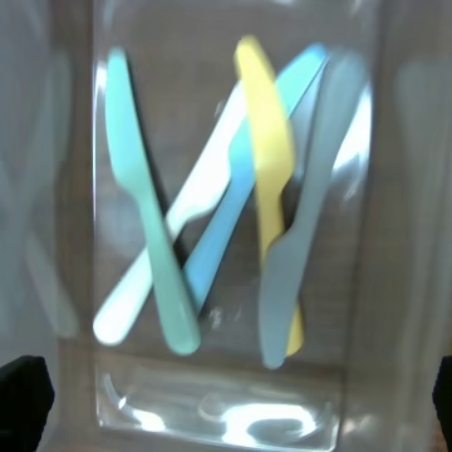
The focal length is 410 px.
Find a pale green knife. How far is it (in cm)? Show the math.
Position in the image: (124, 142)
Opposite edges: (106, 68), (184, 355)
Size in the image = sqrt((184 - 106)**2 + (355 - 68)**2) = 297 px
Actual size ~ 17.3 cm
Depth = focal length * actual size / size in the image = 410 * 17.3 / 297 = 23.9 cm
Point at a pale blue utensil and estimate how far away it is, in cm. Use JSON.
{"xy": [295, 79], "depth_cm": 21.8}
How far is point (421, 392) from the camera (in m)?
0.242
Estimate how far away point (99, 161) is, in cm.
24.5
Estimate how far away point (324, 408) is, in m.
0.252
